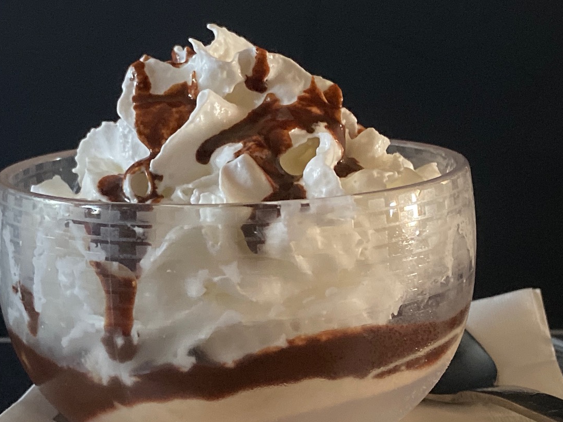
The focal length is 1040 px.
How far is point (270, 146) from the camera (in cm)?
23.9
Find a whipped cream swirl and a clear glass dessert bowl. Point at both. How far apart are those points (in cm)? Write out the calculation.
Whipped cream swirl: pixel (217, 258), depth ≈ 21.5 cm
Clear glass dessert bowl: pixel (235, 312), depth ≈ 21.7 cm
Offset across the image ≈ 1.2 cm
Depth offset = 21.7 − 21.5 = 0.2 cm
Straight-line distance = √(offset across the image² + depth offset²) = √(1.2² + 0.2²) = 1.2 cm
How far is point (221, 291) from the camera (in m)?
0.217
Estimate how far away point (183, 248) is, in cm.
21.5
